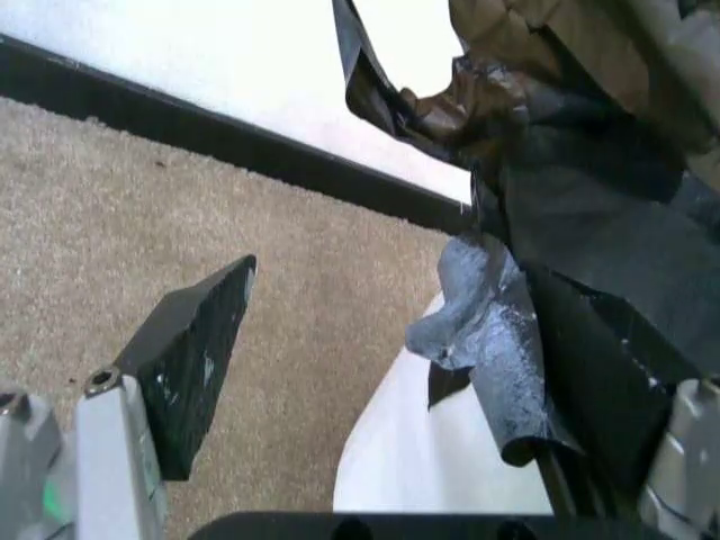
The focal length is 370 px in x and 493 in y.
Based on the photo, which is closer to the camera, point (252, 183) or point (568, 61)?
point (568, 61)

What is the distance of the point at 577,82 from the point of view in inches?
6.04

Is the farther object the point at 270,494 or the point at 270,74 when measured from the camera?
the point at 270,74

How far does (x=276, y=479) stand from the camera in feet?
1.05

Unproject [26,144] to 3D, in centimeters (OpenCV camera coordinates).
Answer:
(-33.4, -9.6, 36.2)

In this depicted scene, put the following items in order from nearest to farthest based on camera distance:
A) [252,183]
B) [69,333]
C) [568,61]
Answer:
[568,61]
[69,333]
[252,183]

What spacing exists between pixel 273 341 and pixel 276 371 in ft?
0.09

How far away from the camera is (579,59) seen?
14.7 centimetres

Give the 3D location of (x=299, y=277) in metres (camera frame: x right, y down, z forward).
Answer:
(-0.071, 0.005, 0.447)

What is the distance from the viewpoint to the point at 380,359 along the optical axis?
44.1 centimetres

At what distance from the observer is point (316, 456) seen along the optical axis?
349 mm

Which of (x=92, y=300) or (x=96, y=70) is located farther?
(x=96, y=70)

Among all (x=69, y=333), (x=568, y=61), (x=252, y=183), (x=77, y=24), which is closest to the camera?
(x=568, y=61)

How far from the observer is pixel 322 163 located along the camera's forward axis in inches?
19.98

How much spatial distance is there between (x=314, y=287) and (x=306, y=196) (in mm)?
118

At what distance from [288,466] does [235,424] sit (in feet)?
0.18

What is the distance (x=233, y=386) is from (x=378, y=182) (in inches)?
12.20

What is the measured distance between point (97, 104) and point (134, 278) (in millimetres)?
169

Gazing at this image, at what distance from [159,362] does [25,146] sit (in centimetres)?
42.0

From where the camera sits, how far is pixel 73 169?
0.37 meters

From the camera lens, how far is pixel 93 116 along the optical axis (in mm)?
407

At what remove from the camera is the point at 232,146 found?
18.41 inches

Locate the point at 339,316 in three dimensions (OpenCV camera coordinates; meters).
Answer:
(-0.023, 0.041, 0.447)
